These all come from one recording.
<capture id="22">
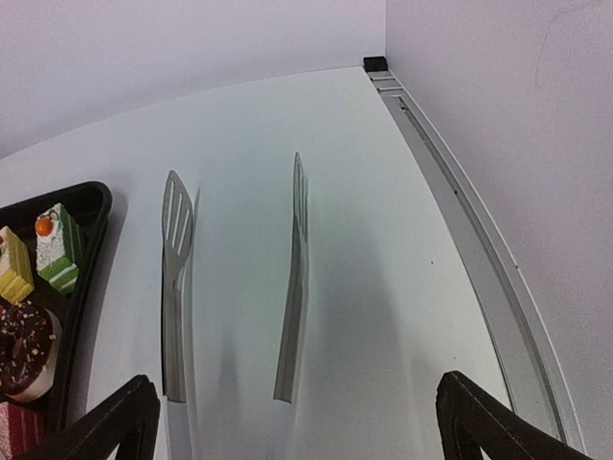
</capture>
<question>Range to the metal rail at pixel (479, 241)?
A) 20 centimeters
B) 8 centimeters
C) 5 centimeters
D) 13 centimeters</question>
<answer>A)</answer>
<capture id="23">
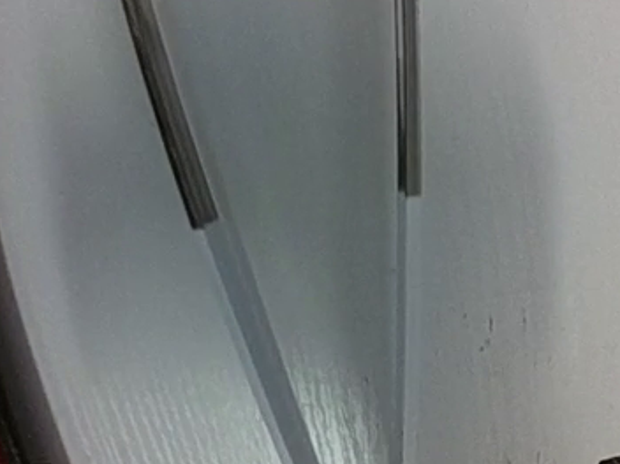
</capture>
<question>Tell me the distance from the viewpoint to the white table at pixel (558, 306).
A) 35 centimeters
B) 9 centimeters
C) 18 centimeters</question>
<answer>C)</answer>
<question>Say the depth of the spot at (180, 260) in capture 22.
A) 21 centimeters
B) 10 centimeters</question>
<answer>A)</answer>
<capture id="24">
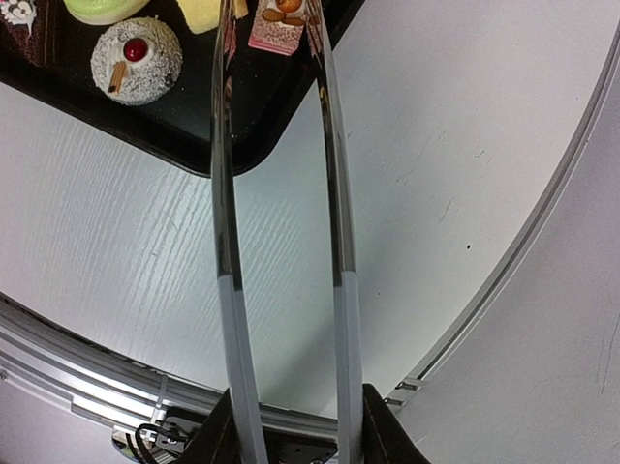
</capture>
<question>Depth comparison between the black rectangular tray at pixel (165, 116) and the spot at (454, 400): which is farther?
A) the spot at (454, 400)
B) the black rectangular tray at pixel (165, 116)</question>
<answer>A)</answer>
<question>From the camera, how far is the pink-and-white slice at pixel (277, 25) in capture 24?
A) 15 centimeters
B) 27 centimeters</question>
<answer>A)</answer>
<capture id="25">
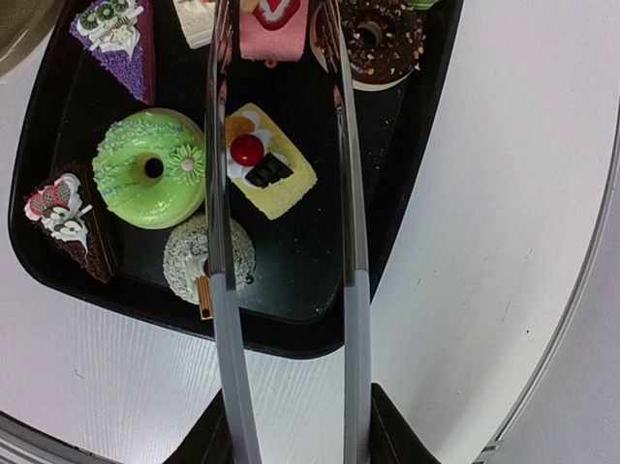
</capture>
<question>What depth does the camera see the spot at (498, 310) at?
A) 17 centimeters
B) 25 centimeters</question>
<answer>B)</answer>
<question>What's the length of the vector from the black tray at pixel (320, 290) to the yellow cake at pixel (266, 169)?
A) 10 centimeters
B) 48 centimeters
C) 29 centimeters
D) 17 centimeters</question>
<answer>A)</answer>
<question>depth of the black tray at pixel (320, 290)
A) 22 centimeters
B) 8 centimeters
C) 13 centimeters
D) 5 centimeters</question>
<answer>A)</answer>
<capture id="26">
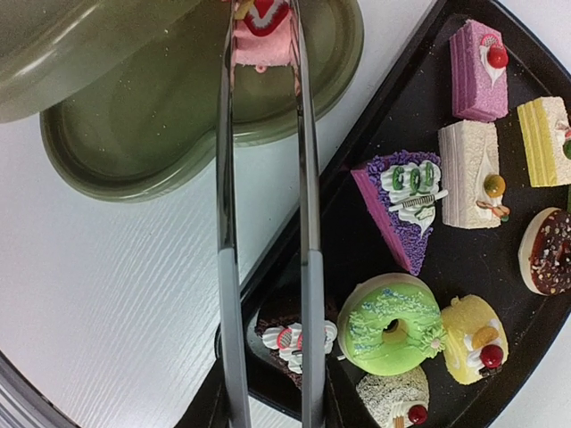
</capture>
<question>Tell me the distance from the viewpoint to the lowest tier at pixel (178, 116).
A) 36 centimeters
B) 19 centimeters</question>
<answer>B)</answer>
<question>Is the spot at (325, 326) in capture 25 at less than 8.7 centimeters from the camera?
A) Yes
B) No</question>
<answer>B)</answer>
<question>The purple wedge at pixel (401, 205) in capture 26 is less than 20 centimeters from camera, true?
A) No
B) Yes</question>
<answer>B)</answer>
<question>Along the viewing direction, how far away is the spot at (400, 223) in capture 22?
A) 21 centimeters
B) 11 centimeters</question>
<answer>A)</answer>
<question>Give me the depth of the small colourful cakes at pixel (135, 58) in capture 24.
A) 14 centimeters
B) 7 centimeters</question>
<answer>A)</answer>
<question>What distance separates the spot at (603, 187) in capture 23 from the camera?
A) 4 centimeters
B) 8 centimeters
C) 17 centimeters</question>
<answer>C)</answer>
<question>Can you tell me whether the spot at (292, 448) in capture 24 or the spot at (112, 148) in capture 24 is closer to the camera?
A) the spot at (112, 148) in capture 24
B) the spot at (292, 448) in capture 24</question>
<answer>A)</answer>
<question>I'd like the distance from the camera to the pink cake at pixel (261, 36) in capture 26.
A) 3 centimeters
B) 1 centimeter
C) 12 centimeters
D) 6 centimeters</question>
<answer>C)</answer>
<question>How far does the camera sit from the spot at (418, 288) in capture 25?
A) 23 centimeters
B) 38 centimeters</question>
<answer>A)</answer>
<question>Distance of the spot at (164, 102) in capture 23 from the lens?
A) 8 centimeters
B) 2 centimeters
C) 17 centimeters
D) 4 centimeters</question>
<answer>C)</answer>
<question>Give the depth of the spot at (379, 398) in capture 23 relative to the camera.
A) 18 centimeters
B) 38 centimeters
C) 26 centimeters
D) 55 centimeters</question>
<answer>A)</answer>
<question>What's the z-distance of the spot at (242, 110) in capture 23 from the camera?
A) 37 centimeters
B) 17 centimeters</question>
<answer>B)</answer>
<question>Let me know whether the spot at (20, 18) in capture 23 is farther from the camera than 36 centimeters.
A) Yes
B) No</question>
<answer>B)</answer>
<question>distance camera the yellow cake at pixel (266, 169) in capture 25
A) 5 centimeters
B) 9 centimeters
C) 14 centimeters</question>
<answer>C)</answer>
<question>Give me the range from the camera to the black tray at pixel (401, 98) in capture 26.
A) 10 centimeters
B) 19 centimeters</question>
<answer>B)</answer>
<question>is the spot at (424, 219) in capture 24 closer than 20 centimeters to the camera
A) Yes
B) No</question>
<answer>B)</answer>
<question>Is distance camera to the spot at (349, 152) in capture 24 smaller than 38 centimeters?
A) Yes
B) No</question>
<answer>A)</answer>
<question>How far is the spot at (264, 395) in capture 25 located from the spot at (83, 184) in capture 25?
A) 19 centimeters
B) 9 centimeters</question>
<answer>A)</answer>
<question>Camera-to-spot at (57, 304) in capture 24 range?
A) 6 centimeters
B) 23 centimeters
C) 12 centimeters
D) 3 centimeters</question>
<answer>B)</answer>
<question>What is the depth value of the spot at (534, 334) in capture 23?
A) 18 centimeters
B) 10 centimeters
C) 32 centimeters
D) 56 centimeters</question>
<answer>A)</answer>
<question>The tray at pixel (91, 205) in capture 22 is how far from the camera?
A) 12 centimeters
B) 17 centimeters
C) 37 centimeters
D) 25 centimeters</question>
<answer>D)</answer>
